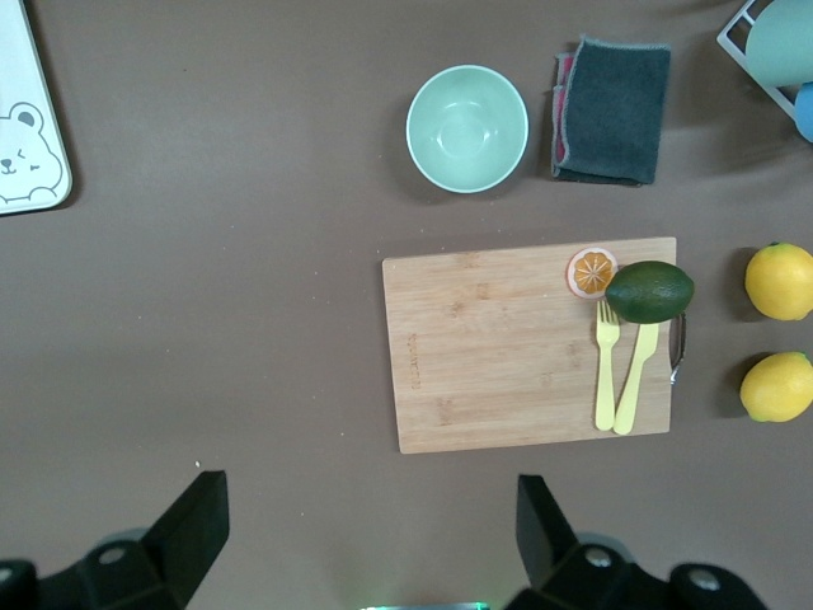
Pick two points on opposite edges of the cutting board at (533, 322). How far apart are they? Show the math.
Physical size: about 23.8 cm
Edge pixels: (528, 248), (543, 443)
Size in the image = sqrt((543 - 528)^2 + (443 - 248)^2) = 196 px
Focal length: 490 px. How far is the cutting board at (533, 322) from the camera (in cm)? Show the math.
Distance from the camera = focal length * physical size / size in the image = 490 * 23.8 / 196 = 59.5 cm
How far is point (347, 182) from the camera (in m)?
0.545
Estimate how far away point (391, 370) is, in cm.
58.9
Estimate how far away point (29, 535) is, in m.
0.636
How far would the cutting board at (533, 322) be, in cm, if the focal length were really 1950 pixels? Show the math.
Distance from the camera = focal length * physical size / size in the image = 1950 * 23.8 / 196 = 236.8 cm
